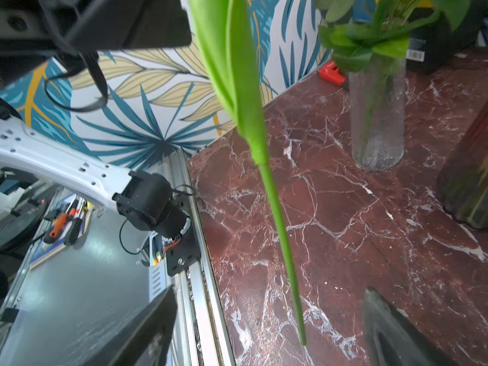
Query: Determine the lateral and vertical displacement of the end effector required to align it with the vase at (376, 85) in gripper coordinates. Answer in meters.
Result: 0.141 meters right, 0.071 meters up.
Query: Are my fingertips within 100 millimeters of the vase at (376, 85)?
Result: No.
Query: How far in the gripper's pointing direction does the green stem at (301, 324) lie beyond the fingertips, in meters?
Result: Approx. 0.101 meters.
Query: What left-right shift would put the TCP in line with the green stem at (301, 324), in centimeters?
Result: 4.4 centimeters right.
